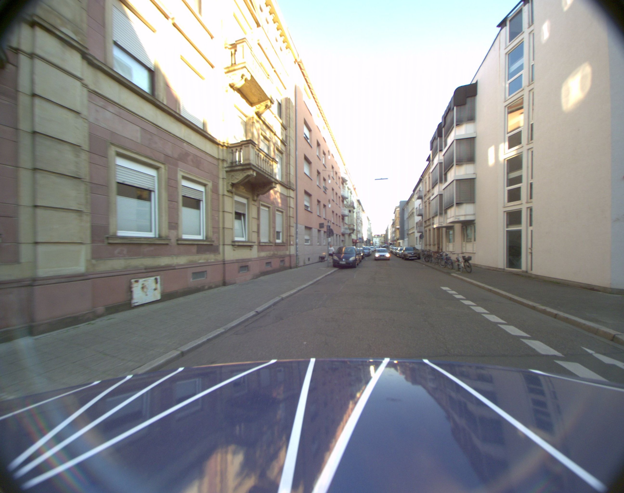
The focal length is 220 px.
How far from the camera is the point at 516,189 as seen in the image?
12.6 meters

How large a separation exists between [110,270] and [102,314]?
895mm

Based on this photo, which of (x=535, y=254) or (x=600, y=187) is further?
(x=535, y=254)

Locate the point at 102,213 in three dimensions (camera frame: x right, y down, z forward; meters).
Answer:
(-4.40, -0.74, 4.58)

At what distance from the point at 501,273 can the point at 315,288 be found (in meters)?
10.9

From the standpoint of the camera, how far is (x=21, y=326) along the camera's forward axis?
3473 mm

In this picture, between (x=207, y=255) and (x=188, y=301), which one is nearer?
(x=188, y=301)

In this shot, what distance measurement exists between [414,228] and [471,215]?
96.8 feet

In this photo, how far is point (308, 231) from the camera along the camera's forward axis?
18.1 meters

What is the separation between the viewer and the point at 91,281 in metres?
4.33

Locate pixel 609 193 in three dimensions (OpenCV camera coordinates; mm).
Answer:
(8629, -1620, 6391)

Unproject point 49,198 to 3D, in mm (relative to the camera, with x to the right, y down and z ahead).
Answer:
(-4502, -862, 3744)

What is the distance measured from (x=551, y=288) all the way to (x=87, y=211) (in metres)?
13.8

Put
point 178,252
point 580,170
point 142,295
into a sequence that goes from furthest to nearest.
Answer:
point 580,170
point 178,252
point 142,295

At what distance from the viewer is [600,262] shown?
21.7ft

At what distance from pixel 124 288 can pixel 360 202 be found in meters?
58.3

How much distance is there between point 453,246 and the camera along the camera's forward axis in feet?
66.2

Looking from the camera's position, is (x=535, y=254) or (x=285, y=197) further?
(x=285, y=197)

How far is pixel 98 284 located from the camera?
14.5ft

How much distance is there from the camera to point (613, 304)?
585 cm

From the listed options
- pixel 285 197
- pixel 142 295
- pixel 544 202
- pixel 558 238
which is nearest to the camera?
pixel 142 295

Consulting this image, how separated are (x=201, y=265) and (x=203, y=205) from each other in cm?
199

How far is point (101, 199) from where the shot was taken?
15.0 ft
